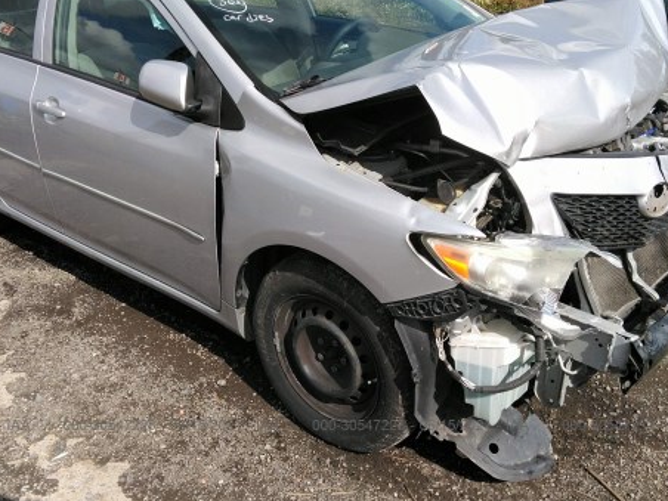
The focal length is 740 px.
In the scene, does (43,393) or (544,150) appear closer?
(544,150)

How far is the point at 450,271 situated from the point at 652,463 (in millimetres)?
1201

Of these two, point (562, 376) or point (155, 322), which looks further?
point (155, 322)

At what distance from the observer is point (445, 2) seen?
12.5 feet

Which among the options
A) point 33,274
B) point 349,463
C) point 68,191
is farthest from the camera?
point 33,274

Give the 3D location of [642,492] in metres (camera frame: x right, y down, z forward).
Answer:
(1.08, 0.85, 2.66)

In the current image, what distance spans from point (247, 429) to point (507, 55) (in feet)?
5.77

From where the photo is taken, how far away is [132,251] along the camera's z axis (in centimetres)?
338

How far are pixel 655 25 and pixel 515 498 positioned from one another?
2.07m

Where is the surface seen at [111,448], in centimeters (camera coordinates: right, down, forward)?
(-89, 79, 294)

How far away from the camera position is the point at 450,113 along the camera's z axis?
2356mm

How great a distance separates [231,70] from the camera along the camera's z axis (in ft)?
9.16

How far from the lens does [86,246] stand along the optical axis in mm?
3679

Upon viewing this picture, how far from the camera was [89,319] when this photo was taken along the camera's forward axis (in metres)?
3.83

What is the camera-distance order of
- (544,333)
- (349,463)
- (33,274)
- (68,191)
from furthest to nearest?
1. (33,274)
2. (68,191)
3. (349,463)
4. (544,333)

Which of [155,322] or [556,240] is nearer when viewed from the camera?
[556,240]

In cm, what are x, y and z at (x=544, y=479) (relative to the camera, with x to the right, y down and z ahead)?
(76, 83, 274)

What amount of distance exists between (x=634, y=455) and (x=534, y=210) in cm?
107

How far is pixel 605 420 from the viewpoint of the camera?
299 centimetres

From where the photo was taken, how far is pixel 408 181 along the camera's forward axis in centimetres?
263

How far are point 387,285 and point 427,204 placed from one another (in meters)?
0.34

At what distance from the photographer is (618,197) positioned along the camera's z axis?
2571mm

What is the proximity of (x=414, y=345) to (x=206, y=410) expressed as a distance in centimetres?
115
